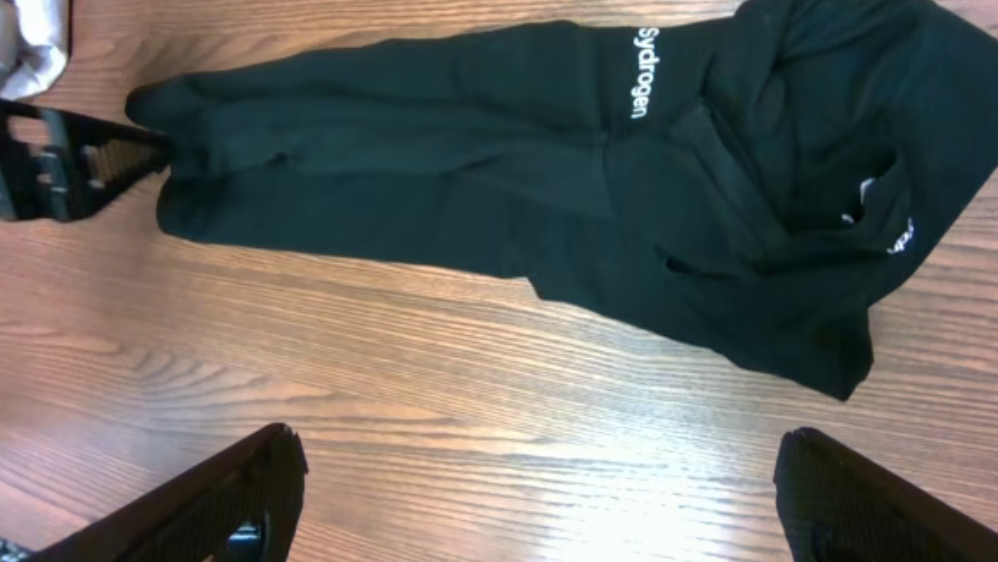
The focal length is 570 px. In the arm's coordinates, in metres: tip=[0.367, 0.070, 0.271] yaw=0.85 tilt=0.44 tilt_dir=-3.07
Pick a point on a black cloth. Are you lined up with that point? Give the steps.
Black cloth: pixel (717, 171)
Where the gripper would land: (677, 262)
Offset right in the image ≈ 0.020 m
Offset up in the image ≈ 0.050 m
Image right, in the arm's axes = (cos(yaw), sin(yaw)) = (cos(0.85), sin(0.85)) = (0.660, 0.751)
Image up, in the arm's axes = (-sin(yaw), cos(yaw)) = (-0.751, 0.660)
Move = offset right * image right + offset up * image up = 0.020 * (0.660, 0.751) + 0.050 * (-0.751, 0.660) = (-0.024, 0.048) m
New position = tip + move = (0.367, 0.070) + (-0.024, 0.048) = (0.343, 0.118) m
Distance to move = sqrt((-0.024)^2 + 0.048^2) = 0.054 m
Lined up (within 0.02 m)? 0.054 >= 0.02, so no
